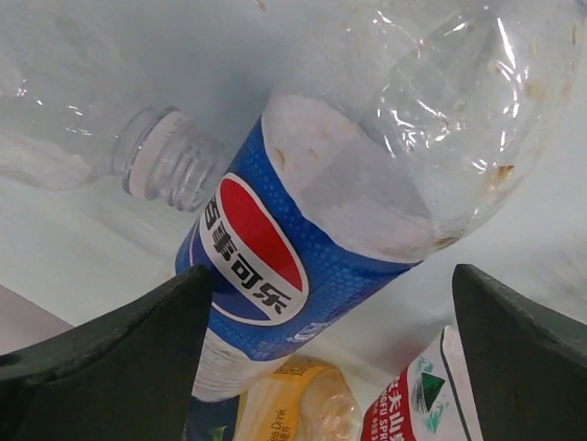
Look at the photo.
The distance from the camera to the spot at (x=112, y=58) is 164 millimetres.
The distance from the camera to the spot at (x=82, y=13) is 164 millimetres.
The distance from the camera to the spot at (x=168, y=64) is 165 millimetres.
The distance from the camera to the spot at (x=493, y=401) is 102 millimetres.
The distance from the camera to the spot at (x=407, y=318) is 213 millimetres.
The distance from the camera to the spot at (x=550, y=305) is 173 millimetres.
The spot at (x=493, y=401) and the spot at (x=82, y=13) are 178 millimetres apart.
